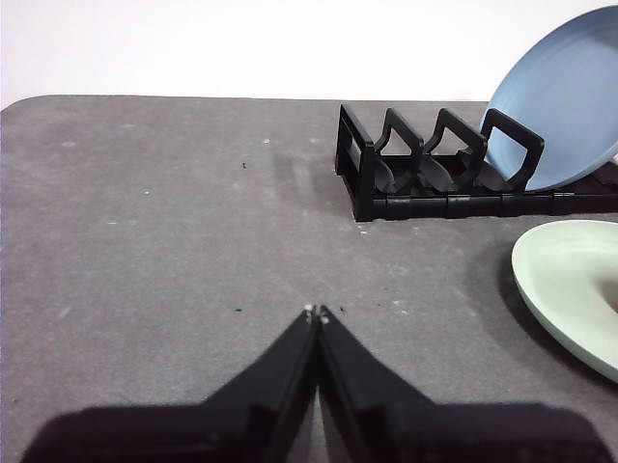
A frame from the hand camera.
I'd like to know which is nearer the camera: the spot at pixel (100, 275) or the spot at pixel (333, 173). Tell me briefly. The spot at pixel (100, 275) is the nearer one.
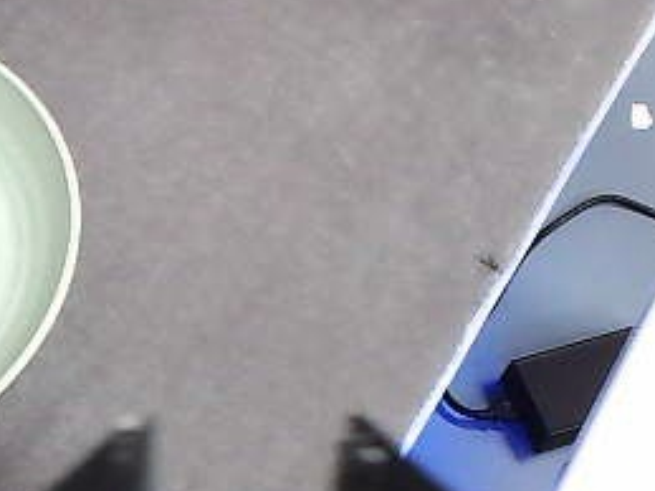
I'd like to know which is nearer the camera: the spot at pixel (451, 370) or the spot at pixel (628, 8). Tell me briefly. The spot at pixel (451, 370) is the nearer one.
